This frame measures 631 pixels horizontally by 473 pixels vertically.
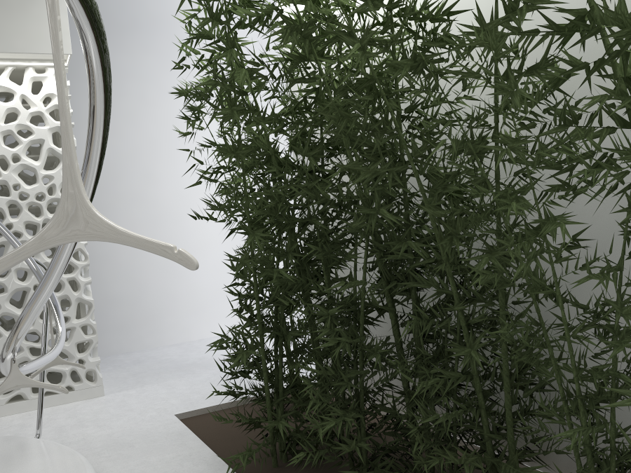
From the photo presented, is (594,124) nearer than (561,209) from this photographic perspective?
Yes

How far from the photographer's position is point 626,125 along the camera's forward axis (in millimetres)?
2098

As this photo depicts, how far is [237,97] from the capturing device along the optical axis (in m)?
3.61

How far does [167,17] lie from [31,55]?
337 cm

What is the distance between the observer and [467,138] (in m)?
2.44

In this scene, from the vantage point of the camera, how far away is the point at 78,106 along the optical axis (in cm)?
798

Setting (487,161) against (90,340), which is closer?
(487,161)

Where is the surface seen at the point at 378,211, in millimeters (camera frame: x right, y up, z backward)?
(296, 116, -2934)

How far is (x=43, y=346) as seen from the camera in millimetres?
4561

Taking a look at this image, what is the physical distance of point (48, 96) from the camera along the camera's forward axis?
18.9 ft

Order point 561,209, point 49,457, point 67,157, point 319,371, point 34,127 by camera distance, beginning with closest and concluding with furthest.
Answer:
point 67,157, point 561,209, point 319,371, point 49,457, point 34,127

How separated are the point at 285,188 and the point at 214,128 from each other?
564cm

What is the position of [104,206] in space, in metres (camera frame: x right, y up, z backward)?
(-2.75, 0.39, -8.07)

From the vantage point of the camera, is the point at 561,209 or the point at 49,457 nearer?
the point at 561,209

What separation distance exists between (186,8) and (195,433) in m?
6.23

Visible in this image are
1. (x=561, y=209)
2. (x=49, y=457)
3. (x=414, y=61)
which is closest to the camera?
(x=414, y=61)

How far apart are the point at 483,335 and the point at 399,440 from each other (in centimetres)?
82

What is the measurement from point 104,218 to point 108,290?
737cm

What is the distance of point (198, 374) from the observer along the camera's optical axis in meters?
6.35

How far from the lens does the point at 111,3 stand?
8204 mm

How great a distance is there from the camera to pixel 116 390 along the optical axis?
601 centimetres

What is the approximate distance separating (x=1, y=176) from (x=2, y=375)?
2.27 metres

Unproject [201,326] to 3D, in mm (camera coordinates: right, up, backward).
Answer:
(-1577, -1252, -8595)
